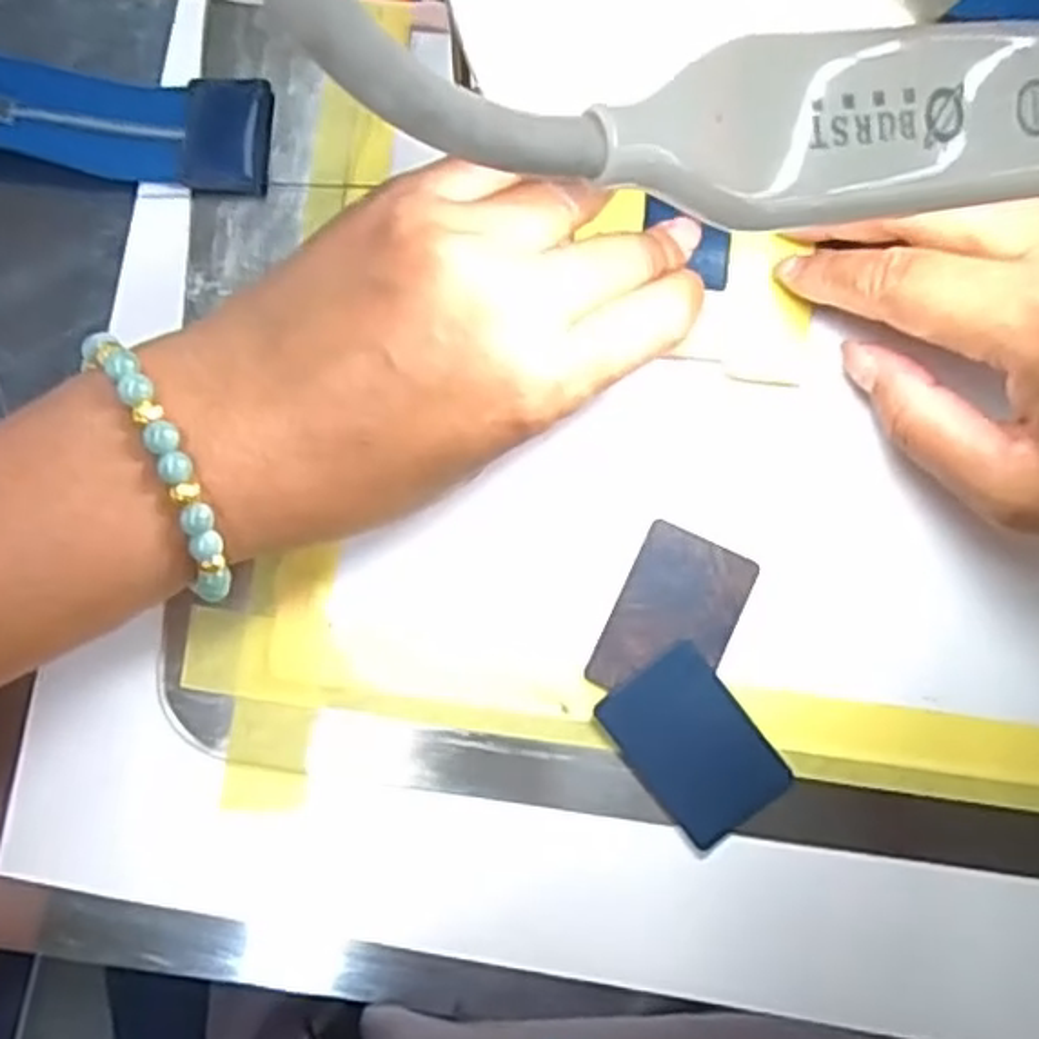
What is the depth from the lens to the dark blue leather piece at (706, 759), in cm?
29.5
